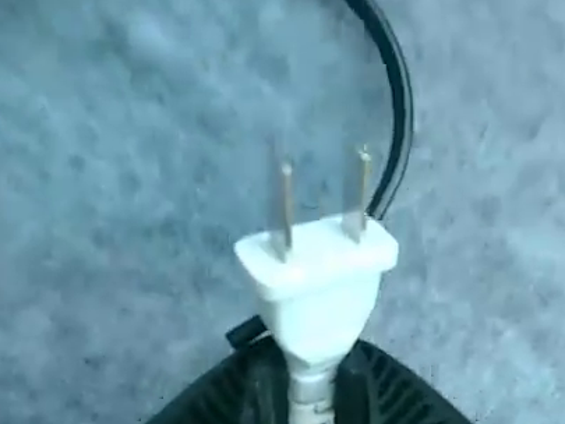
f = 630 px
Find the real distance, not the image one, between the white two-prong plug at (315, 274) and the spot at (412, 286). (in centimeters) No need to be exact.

5 cm

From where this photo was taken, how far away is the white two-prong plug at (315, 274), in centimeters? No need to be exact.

10 cm

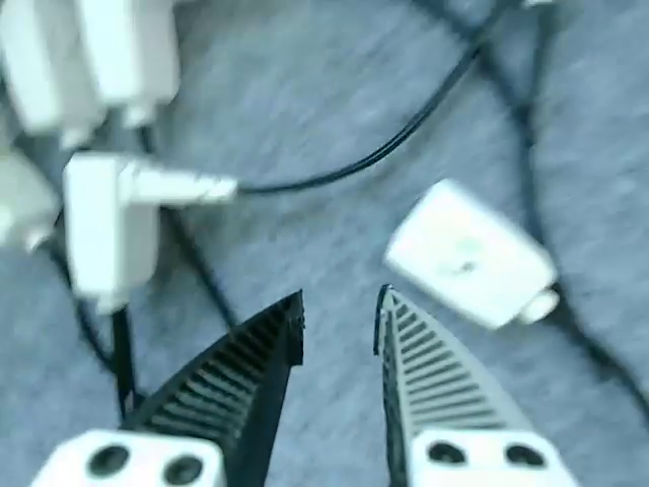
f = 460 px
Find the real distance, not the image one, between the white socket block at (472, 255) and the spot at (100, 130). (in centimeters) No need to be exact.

16 cm

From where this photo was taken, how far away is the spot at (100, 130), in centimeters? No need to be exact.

20 cm

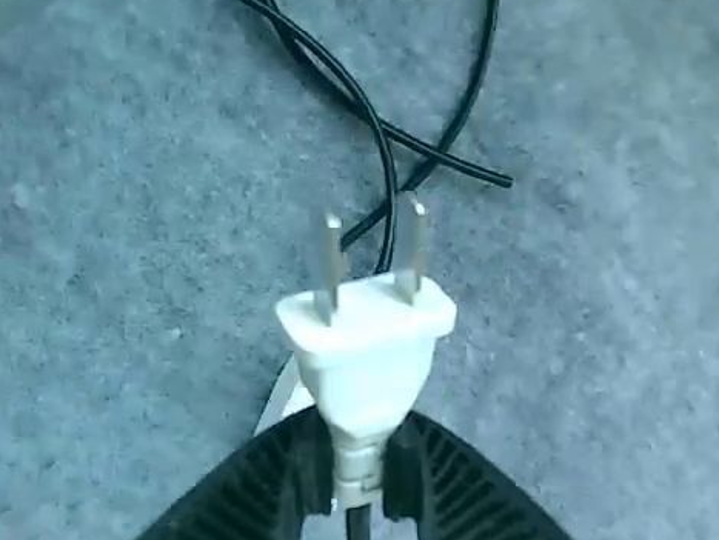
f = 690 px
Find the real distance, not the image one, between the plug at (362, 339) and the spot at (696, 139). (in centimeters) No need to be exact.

17 cm

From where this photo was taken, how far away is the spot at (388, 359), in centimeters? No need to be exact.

11 cm

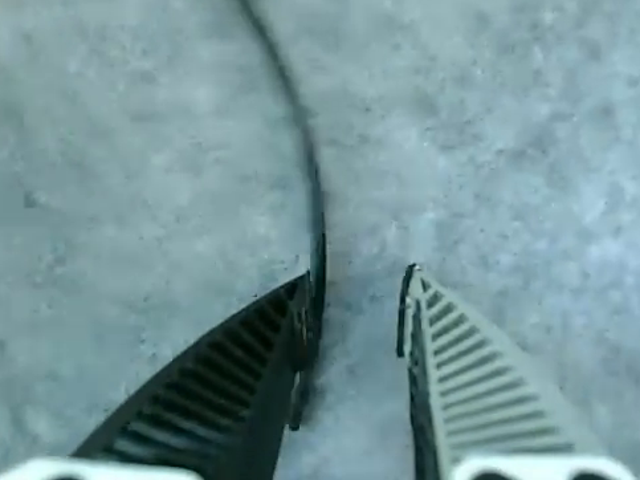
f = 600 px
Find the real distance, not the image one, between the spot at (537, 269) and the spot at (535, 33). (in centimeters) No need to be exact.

5 cm

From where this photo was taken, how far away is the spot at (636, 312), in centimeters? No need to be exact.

12 cm

